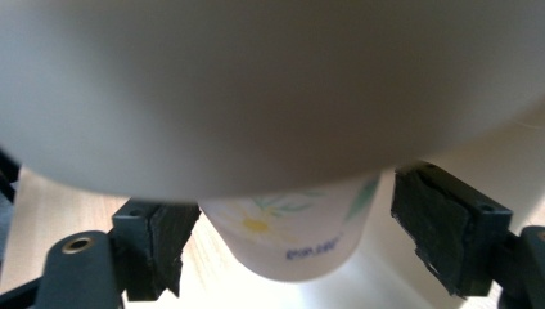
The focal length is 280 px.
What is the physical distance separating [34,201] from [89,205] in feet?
0.233

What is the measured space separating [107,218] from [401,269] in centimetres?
25.1

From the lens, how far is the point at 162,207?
0.071 m

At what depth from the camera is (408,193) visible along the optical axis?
0.290 feet

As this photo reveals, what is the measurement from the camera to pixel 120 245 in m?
0.066

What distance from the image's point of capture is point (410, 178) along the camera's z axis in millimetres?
87

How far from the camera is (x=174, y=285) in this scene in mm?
76

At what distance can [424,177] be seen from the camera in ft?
0.273

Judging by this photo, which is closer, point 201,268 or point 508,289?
point 508,289

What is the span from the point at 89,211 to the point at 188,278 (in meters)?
0.134

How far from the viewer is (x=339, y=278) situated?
19.0 cm

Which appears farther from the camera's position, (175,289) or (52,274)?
(175,289)

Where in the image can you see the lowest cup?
(289,234)

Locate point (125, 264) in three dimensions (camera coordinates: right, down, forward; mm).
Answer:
(-35, 27, 67)

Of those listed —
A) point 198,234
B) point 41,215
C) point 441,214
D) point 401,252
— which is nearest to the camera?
point 441,214

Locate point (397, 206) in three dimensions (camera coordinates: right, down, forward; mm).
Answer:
(42, 17, 93)

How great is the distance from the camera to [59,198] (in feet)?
0.936

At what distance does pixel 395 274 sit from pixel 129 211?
0.597 ft
